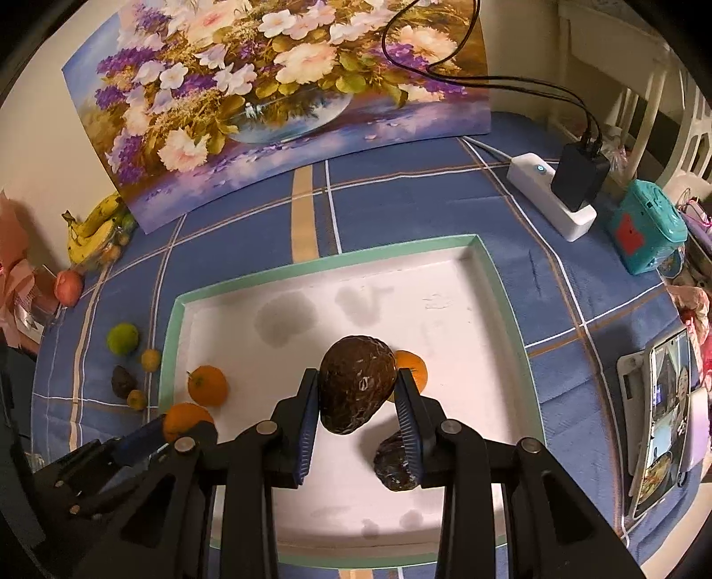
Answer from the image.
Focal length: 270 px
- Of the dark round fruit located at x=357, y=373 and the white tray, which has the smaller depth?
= dark round fruit
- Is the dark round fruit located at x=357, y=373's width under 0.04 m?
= yep
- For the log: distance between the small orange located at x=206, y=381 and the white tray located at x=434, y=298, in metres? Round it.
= 0.20
